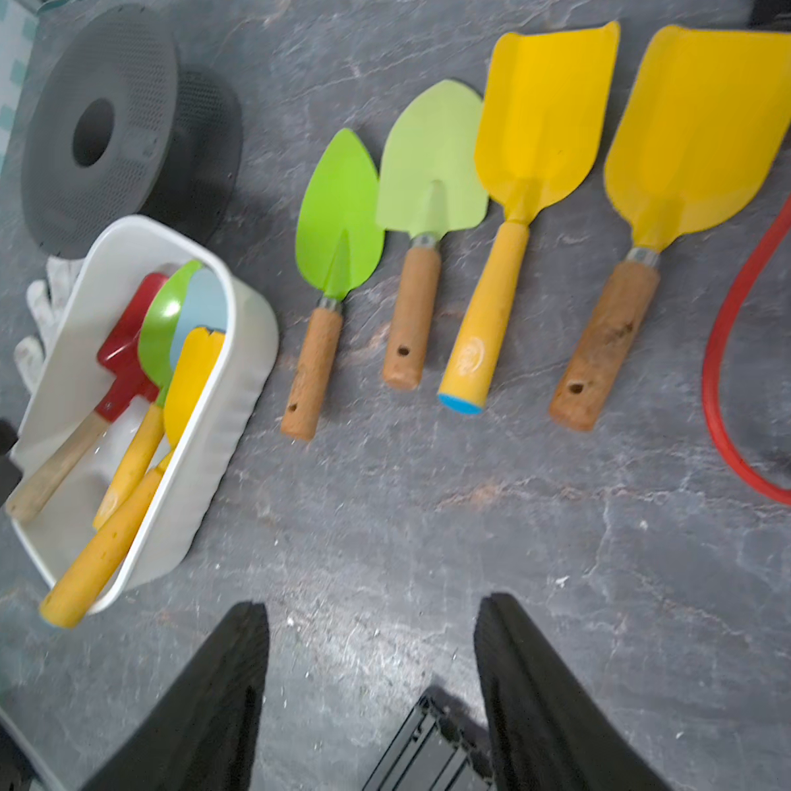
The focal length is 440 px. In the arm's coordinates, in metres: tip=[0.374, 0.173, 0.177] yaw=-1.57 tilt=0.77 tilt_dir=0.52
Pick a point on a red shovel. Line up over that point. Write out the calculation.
Red shovel: at (119, 350)
Going straight down, the gripper lands at: (505, 537)
Gap right in the image ≈ -0.298 m
Gap up in the image ≈ 0.123 m
Image right, in the arm's axes = (cos(yaw), sin(yaw)) = (cos(-1.57), sin(-1.57)) = (0.001, -1.000)
Image up, in the arm's axes = (-sin(yaw), cos(yaw)) = (1.000, 0.001)
Move = gap right × image right + gap up × image up = -0.298 × (0.001, -1.000) + 0.123 × (1.000, 0.001) = (0.123, 0.298) m
New position = tip + move = (0.374, 0.173) + (0.123, 0.298) = (0.497, 0.471) m
Length of the move = √(0.123² + 0.298²) = 0.322 m
Lined up before the move (within 0.02 m)? 0.322 ≥ 0.02, so no
